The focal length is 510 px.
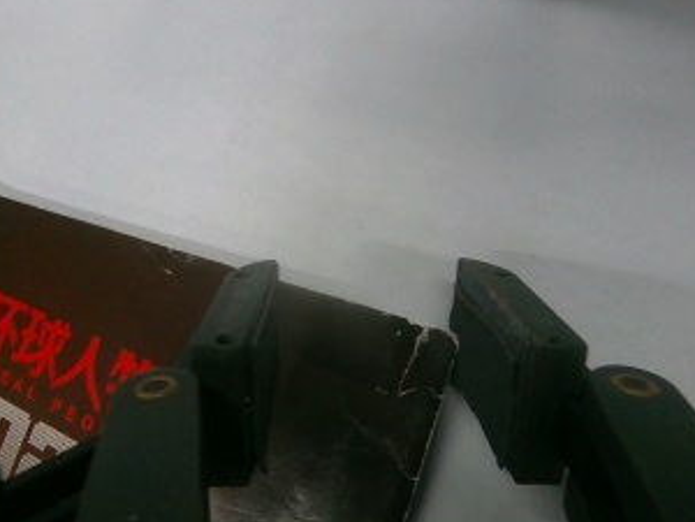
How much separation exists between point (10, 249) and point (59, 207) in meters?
0.020

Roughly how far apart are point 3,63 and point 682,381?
25.1 centimetres

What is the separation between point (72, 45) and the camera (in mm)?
188

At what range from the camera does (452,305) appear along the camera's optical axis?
0.094 meters

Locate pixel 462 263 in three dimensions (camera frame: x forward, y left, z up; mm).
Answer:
(114, -25, -1)

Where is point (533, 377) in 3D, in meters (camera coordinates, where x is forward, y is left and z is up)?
(0.068, -0.025, -0.016)

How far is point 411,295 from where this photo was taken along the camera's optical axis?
0.120m

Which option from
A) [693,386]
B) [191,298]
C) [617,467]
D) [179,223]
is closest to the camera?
[617,467]

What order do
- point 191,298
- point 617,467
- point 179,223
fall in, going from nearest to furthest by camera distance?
point 617,467, point 191,298, point 179,223

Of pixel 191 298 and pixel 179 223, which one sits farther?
pixel 179 223

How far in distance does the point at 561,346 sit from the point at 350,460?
0.060 metres

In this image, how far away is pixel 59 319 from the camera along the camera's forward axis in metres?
0.144

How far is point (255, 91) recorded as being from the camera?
0.152 metres

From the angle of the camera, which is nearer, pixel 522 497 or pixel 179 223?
pixel 522 497

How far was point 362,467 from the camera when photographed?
0.356 feet

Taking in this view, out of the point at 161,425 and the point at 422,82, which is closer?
the point at 161,425

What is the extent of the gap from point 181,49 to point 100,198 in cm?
5.7

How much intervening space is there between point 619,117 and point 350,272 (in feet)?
0.231

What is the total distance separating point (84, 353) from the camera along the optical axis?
0.139 meters

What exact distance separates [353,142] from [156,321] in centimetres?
6.9

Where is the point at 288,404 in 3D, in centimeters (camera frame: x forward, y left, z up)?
(10.0, 1.2, -2.9)

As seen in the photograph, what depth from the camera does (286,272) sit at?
132 millimetres

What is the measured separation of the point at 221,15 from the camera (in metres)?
0.166
